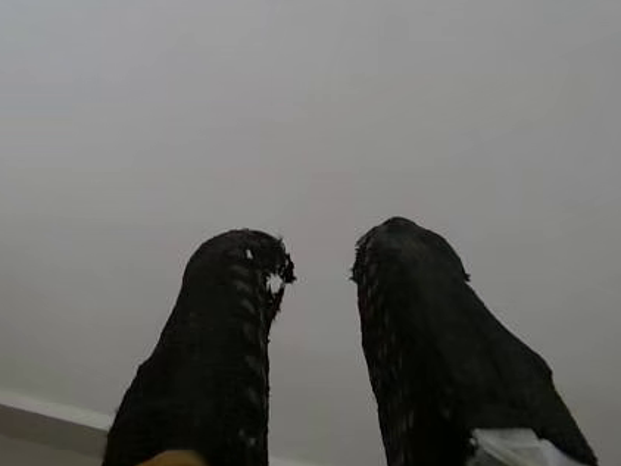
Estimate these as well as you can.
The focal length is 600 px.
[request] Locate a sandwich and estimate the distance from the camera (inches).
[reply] I'd need a view that shows the sandwich, and this one doesn't.
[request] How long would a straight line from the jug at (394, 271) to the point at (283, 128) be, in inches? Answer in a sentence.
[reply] I don't see any jug in this image.
